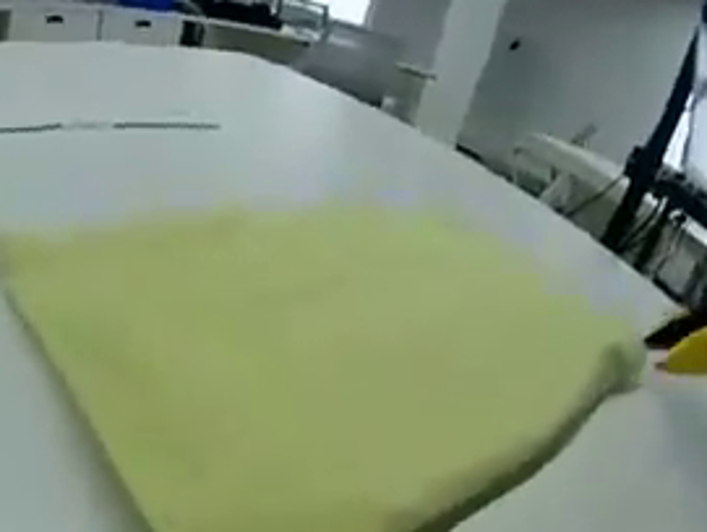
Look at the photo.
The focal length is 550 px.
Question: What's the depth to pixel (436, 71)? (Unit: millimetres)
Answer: 4335 mm

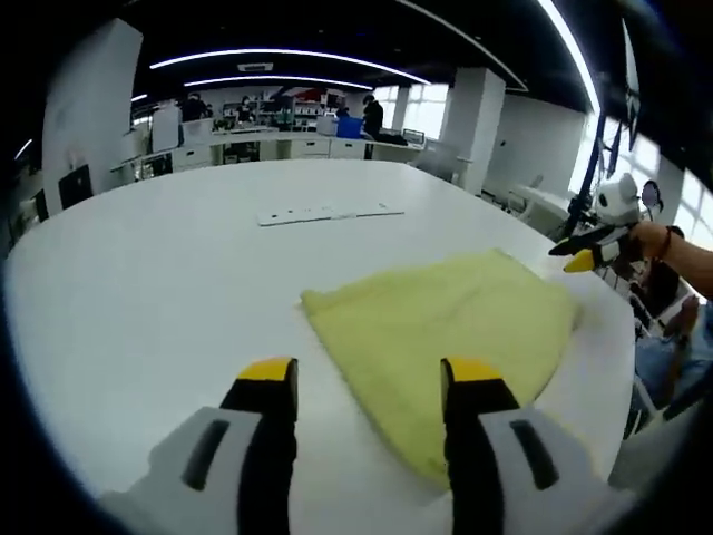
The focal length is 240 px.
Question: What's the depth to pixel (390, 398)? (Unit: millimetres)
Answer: 151 mm

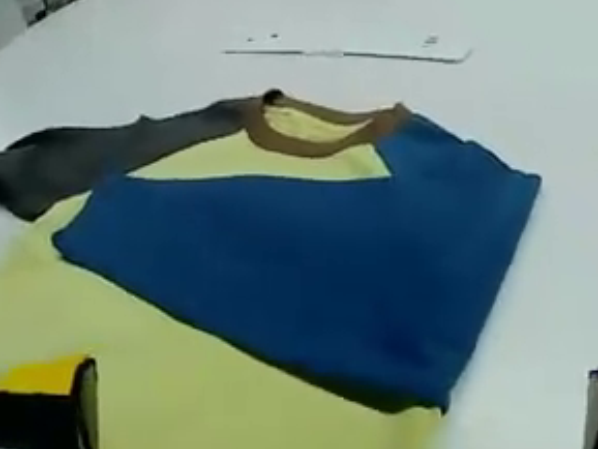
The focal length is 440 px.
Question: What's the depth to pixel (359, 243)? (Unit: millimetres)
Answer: 232 mm

